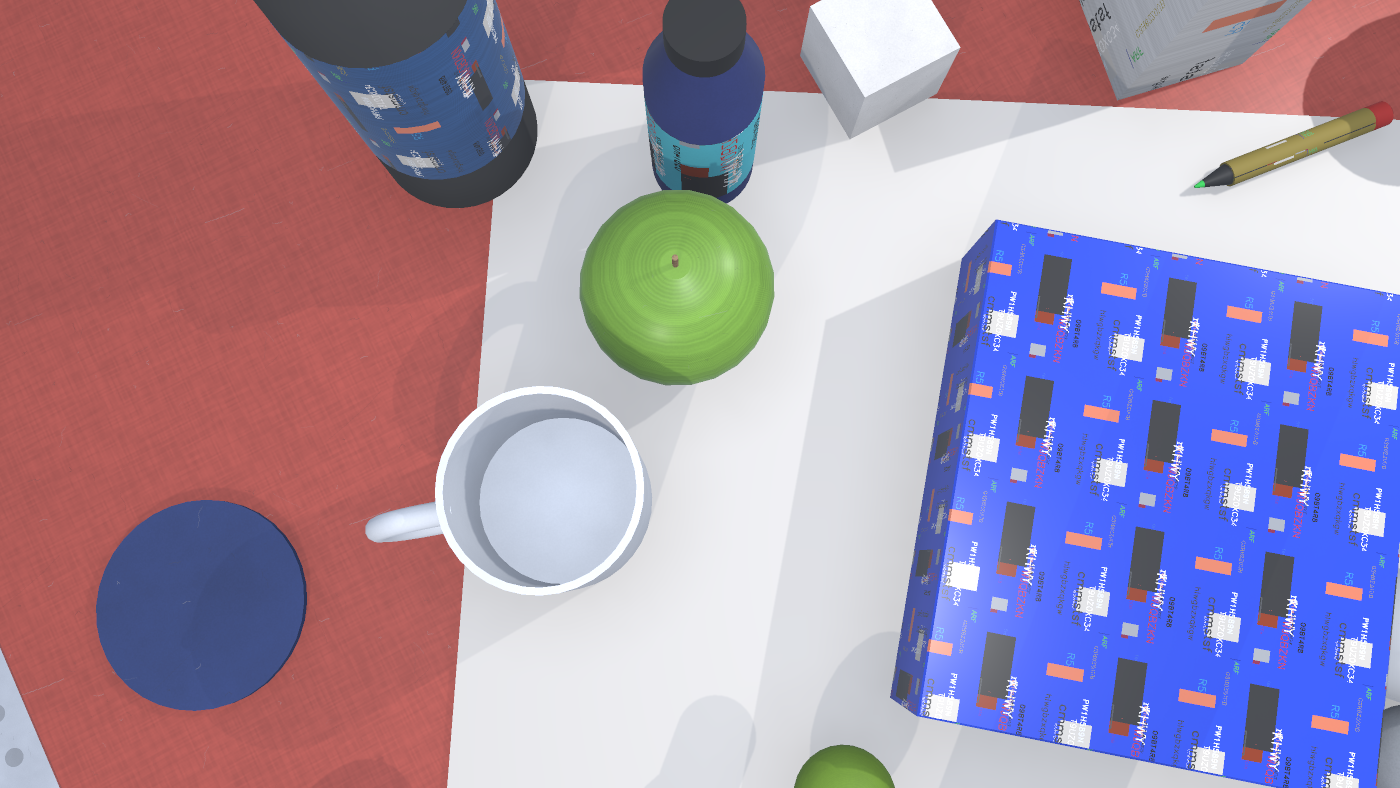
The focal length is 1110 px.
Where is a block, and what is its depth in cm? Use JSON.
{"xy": [876, 57], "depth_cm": 48.5}
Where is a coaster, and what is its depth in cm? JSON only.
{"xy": [201, 605], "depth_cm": 49.5}
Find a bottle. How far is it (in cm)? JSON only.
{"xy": [703, 98], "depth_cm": 41.5}
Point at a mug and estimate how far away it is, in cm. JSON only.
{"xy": [534, 494], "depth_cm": 50.0}
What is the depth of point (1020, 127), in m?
0.53
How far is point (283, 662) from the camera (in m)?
0.49
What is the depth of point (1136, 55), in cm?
50.6
